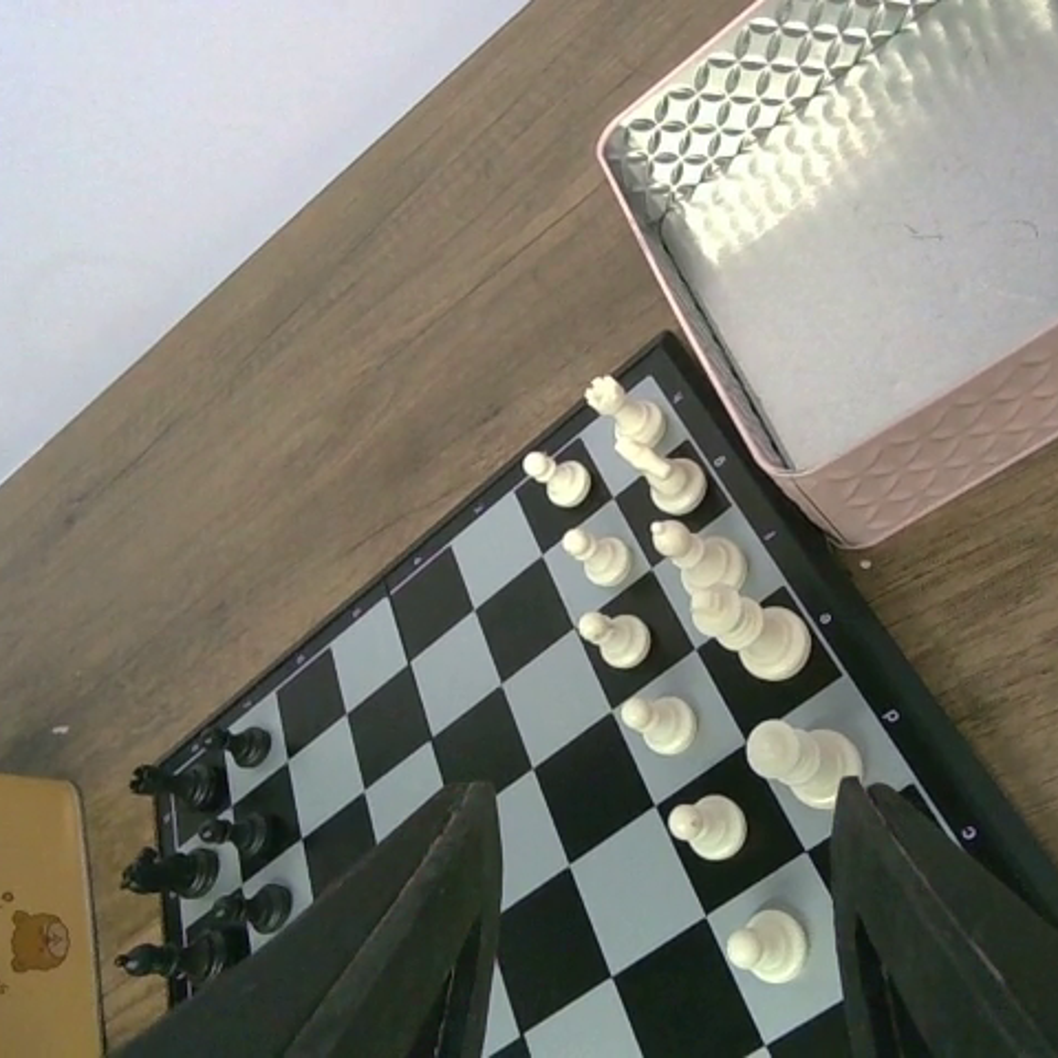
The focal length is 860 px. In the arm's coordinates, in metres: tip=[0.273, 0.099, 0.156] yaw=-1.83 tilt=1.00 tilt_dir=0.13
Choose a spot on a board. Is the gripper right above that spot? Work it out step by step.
Board: pixel (457, 673)
Going straight down, the gripper lands at: (967, 897)
Gap right in the image ≈ -0.153 m
Gap up in the image ≈ 0.072 m
Image right, in the arm's axes = (cos(yaw), sin(yaw)) = (cos(-1.83), sin(-1.83)) = (-0.256, -0.967)
Image up, in the arm's axes = (-sin(yaw), cos(yaw)) = (0.967, -0.256)
Move = gap right * image right + gap up * image up = -0.153 * (-0.256, -0.967) + 0.072 * (0.967, -0.256) = (0.109, 0.130) m
Target = tip + move = (0.273, 0.099) + (0.109, 0.130) = (0.382, 0.229) m
Length of the move = sqrt(0.109^2 + 0.130^2) = 0.170 m
Lined up (within 0.02 m)? 0.170 >= 0.02, so no
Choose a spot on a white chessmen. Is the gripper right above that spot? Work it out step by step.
White chessmen: pixel (770, 638)
Going straight down, the gripper lands at: (967, 897)
Gap right in the image ≈ -0.033 m
Gap up in the image ≈ 0.061 m
Image right, in the arm's axes = (cos(yaw), sin(yaw)) = (cos(-1.83), sin(-1.83)) = (-0.256, -0.967)
Image up, in the arm's axes = (-sin(yaw), cos(yaw)) = (0.967, -0.256)
Move = gap right * image right + gap up * image up = -0.033 * (-0.256, -0.967) + 0.061 * (0.967, -0.256) = (0.067, 0.016) m
Target = tip + move = (0.273, 0.099) + (0.067, 0.016) = (0.340, 0.115) m
Length of the move = sqrt(0.067^2 + 0.016^2) = 0.069 m
Lined up (within 0.02 m)? 0.069 >= 0.02, so no
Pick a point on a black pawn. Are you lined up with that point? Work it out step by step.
Black pawn: pixel (250, 743)
Going straight down, the gripper lands at: (967, 897)
Gap right in the image ≈ -0.245 m
Gap up in the image ≈ 0.057 m
Image right, in the arm's axes = (cos(yaw), sin(yaw)) = (cos(-1.83), sin(-1.83)) = (-0.256, -0.967)
Image up, in the arm's axes = (-sin(yaw), cos(yaw)) = (0.967, -0.256)
Move = gap right * image right + gap up * image up = -0.245 * (-0.256, -0.967) + 0.057 * (0.967, -0.256) = (0.118, 0.222) m
Target = tip + move = (0.273, 0.099) + (0.118, 0.222) = (0.391, 0.321) m
Length of the move = sqrt(0.118^2 + 0.222^2) = 0.251 m
Lined up (within 0.02 m)? 0.251 >= 0.02, so no
